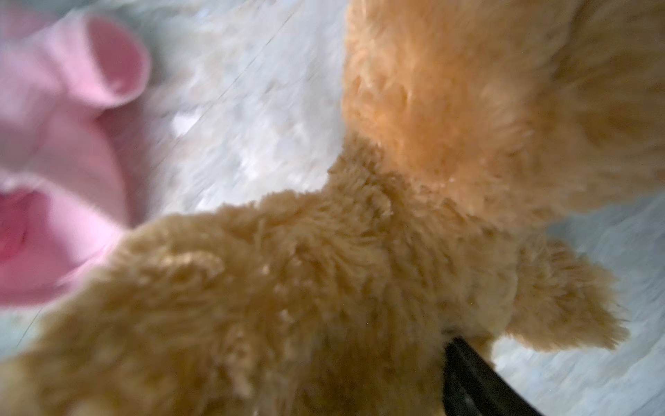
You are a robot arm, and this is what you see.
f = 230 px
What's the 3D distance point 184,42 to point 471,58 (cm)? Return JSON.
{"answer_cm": 18.9}
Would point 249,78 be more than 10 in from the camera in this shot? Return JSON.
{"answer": false}
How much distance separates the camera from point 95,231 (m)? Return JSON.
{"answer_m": 0.172}
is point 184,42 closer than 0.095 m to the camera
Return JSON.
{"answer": false}
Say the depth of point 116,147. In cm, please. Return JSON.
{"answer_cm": 17.1}
